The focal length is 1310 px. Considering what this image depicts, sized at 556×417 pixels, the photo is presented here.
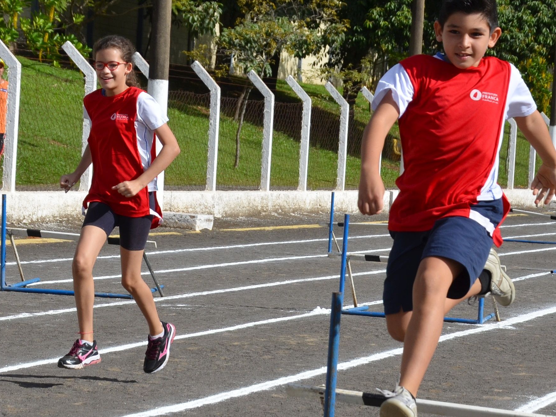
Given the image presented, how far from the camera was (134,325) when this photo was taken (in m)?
9.72

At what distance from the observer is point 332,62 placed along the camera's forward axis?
42.0 m

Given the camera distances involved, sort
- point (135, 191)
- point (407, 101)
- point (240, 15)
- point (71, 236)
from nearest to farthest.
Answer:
1. point (407, 101)
2. point (135, 191)
3. point (71, 236)
4. point (240, 15)

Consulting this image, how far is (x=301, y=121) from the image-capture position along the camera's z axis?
26085mm

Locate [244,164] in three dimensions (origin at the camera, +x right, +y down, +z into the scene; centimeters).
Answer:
(-76, -99, 2973)

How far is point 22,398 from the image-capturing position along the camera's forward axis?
6.74 meters

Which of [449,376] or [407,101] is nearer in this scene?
[407,101]

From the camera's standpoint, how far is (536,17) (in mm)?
42523

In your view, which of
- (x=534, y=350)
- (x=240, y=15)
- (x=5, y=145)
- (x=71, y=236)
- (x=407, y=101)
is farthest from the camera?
(x=240, y=15)

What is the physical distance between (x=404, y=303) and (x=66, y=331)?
479 centimetres

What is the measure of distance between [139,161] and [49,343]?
177 centimetres

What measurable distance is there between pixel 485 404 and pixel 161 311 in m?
4.13

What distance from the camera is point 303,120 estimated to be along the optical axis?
25.9 m

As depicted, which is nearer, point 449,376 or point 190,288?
point 449,376

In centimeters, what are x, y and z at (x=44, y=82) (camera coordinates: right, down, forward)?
(-514, -276, 2877)

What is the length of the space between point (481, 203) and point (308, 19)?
118 feet

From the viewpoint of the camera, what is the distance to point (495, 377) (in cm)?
801

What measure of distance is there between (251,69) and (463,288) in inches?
1113

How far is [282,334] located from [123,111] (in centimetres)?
268

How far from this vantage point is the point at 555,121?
35.7 metres

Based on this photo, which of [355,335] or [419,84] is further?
[355,335]

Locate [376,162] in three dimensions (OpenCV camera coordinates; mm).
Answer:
(351, -166, 4710)

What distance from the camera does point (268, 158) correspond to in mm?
24757
